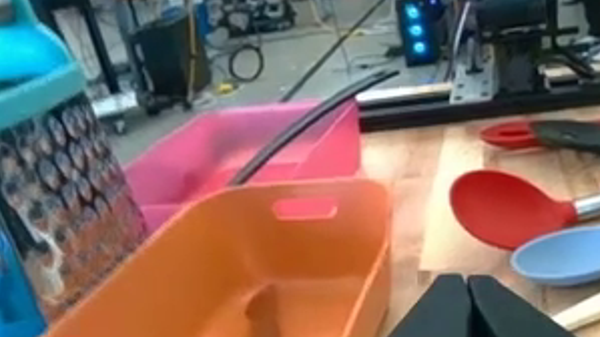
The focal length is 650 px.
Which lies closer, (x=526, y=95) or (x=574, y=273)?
(x=574, y=273)

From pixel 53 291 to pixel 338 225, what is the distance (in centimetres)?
17.9

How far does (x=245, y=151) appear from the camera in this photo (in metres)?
0.77

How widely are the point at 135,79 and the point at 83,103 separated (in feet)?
11.57

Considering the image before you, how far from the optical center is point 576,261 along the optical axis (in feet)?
1.25

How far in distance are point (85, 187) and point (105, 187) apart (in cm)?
2.0

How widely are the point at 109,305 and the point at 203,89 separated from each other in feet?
11.62

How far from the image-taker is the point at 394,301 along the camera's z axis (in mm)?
425

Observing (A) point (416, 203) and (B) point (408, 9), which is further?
(B) point (408, 9)

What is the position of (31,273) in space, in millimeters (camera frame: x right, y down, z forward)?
(-140, 56, 368)

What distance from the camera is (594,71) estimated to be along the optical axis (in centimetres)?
67.9

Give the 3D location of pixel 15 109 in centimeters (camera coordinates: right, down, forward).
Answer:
(-14.2, -3.0, 35.7)

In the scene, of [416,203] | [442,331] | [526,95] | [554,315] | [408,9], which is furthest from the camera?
[408,9]

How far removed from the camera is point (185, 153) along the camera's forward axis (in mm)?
723

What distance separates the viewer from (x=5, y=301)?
1.254ft

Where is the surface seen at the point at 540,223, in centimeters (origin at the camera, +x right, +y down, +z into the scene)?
(16.9, 3.9, 43.5)

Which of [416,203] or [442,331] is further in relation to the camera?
[416,203]

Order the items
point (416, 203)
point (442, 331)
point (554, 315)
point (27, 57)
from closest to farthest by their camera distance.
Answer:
1. point (442, 331)
2. point (554, 315)
3. point (27, 57)
4. point (416, 203)

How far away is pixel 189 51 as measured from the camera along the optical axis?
384.2 cm

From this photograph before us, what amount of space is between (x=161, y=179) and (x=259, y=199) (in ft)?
0.79

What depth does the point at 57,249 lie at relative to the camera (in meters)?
0.37

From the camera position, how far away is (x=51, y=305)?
381 millimetres
